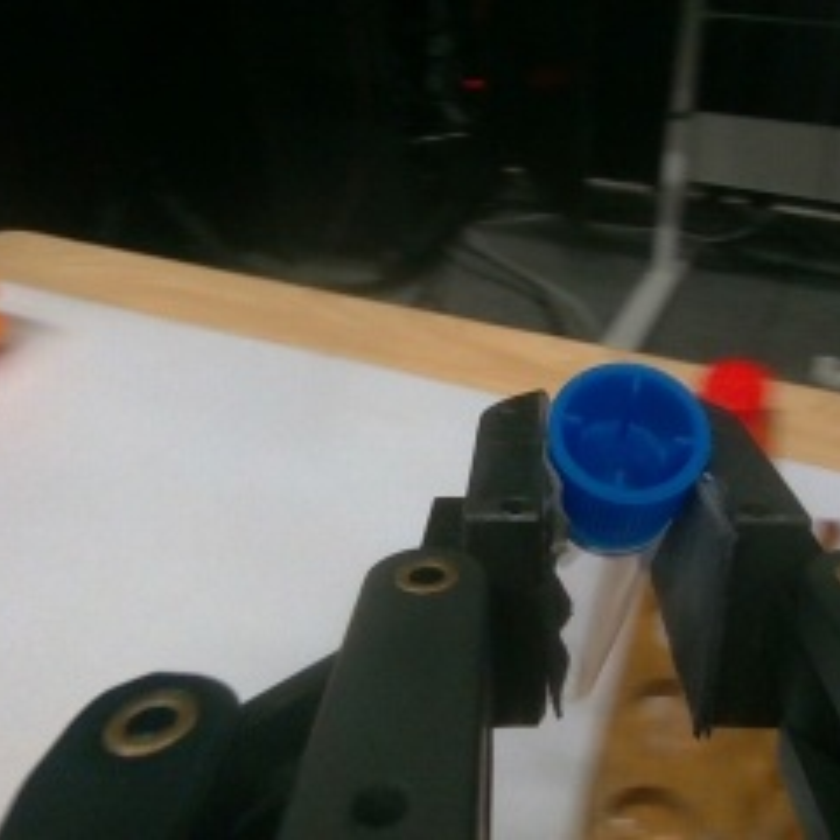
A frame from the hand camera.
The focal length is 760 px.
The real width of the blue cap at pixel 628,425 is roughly 1.8 cm.
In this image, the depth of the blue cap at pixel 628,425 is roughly 9.8 cm.
